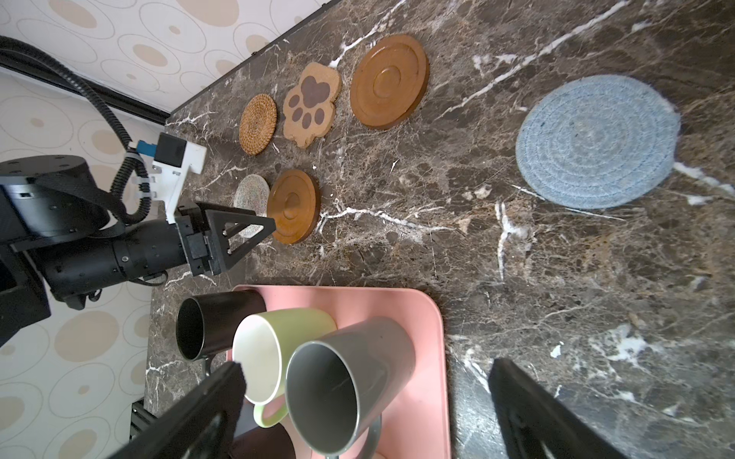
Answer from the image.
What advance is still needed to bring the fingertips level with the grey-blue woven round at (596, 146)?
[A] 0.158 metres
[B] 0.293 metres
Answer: A
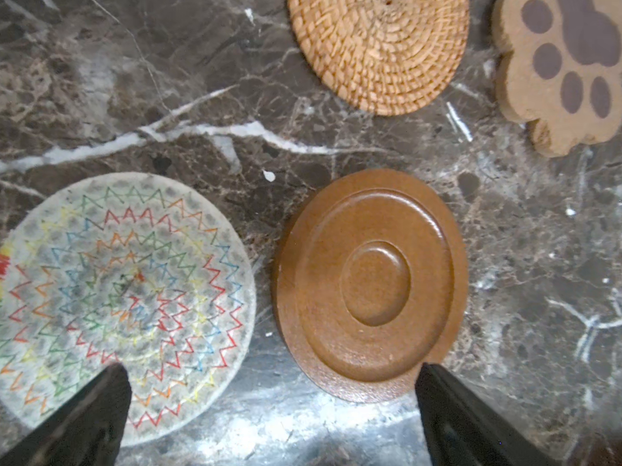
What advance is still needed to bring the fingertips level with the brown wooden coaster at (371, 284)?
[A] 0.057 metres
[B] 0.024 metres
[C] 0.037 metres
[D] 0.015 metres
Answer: A
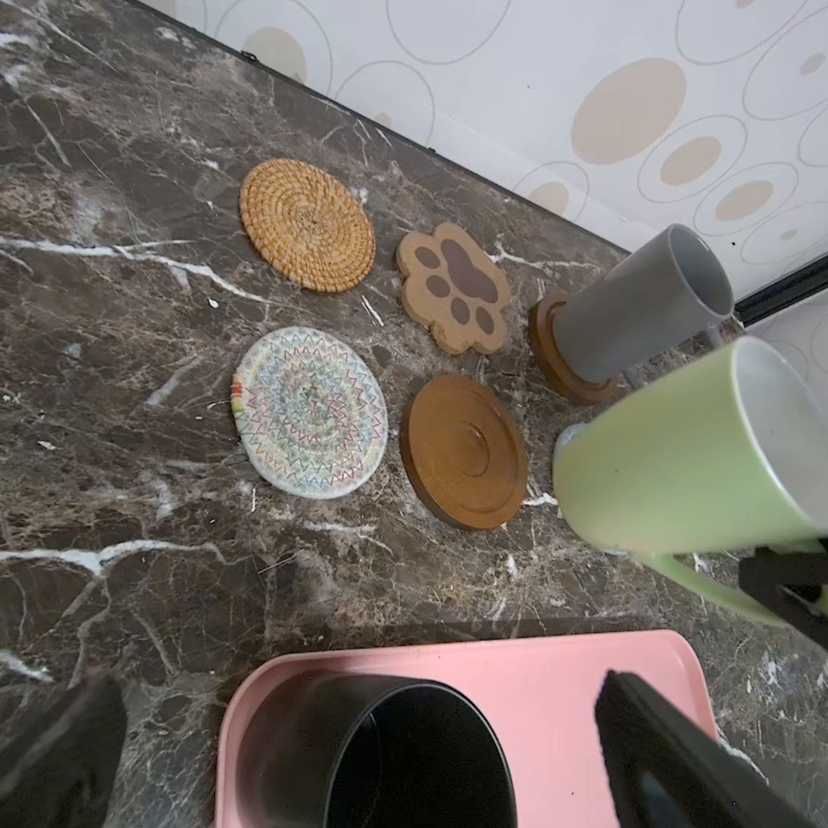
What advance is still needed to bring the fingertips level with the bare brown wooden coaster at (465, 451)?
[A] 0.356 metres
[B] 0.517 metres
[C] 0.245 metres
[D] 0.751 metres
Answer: C
